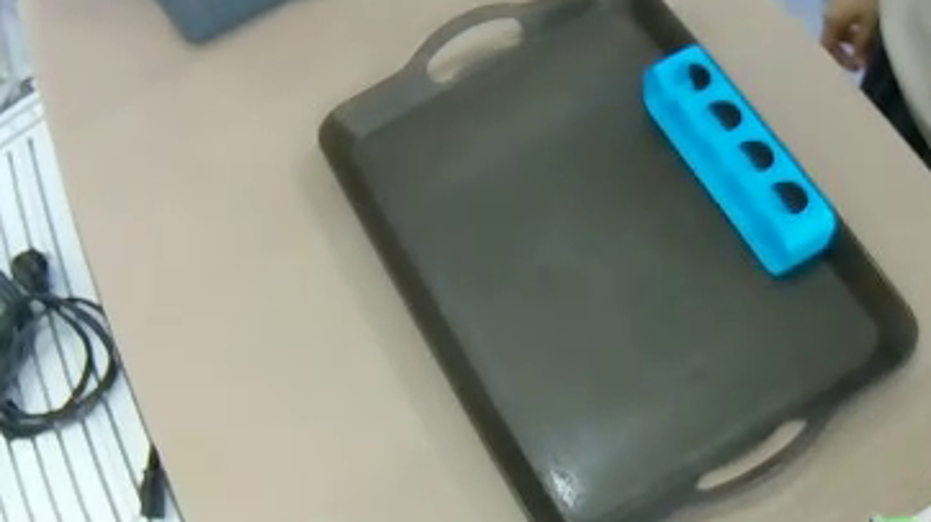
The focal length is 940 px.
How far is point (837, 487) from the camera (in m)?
0.589
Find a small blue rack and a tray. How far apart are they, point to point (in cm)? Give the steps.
Small blue rack: at (783, 214), depth ≈ 59.7 cm
Tray: at (633, 369), depth ≈ 62.3 cm
Gap in the image plane ≈ 14.0 cm
Depth gap = 62.3 − 59.7 = 2.6 cm
Total distance = √(gap in the image plane² + depth gap²) = √(14.0² + 2.6²) = 14.2 cm
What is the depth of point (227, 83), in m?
0.742
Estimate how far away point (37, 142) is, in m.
0.897
